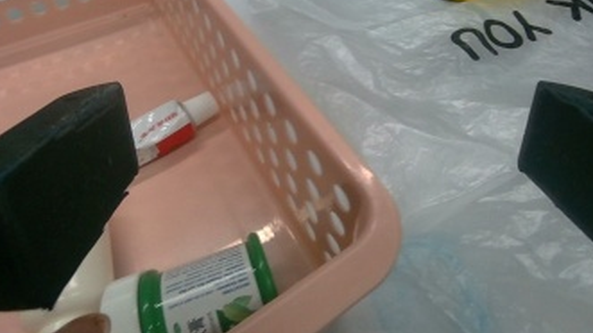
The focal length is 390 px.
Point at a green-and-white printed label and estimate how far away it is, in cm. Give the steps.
Position in the image: (208, 289)
Edges: (163, 309), (256, 281)
Apparent size = √((256 − 163)² + (309 − 281)²) = 97 px
Real size ≈ 3.1 cm
Depth = focal length × real size ÷ apparent size = 390 × 3.1 ÷ 97 = 12.5 cm
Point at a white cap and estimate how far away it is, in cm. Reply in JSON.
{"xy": [119, 296], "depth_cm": 13.0}
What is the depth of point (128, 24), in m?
0.286
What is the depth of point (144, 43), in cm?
27.2
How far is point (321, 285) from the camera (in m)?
0.088
